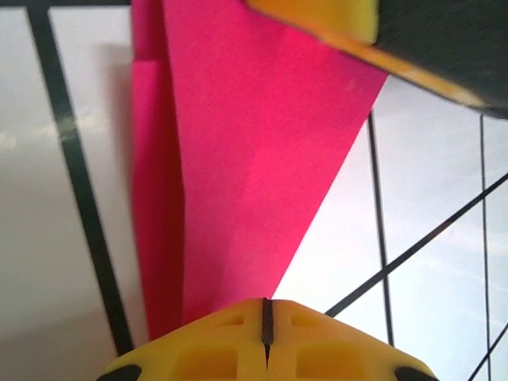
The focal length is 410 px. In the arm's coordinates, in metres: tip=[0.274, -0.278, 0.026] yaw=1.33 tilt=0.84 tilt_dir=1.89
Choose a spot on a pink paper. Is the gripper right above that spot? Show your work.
Pink paper: pixel (274, 106)
Going straight down, the gripper lands at: (224, 301)
Offset right in the image: about 0.016 m
Offset up in the image: about 0.051 m
Image right, in the arm's axes = (cos(yaw), sin(yaw)) = (cos(1.33), sin(1.33)) = (0.238, 0.971)
Image up, in the arm's axes = (-sin(yaw), cos(yaw)) = (-0.971, 0.238)
Move = offset right * image right + offset up * image up = 0.016 * (0.238, 0.971) + 0.051 * (-0.971, 0.238) = (-0.046, 0.028) m
New position = tip + move = (0.274, -0.278) + (-0.046, 0.028) = (0.228, -0.250) m
Length of the move = sqrt((-0.046)^2 + 0.028^2) = 0.054 m
Lined up (within 0.02 m)? 0.054 >= 0.02, so no
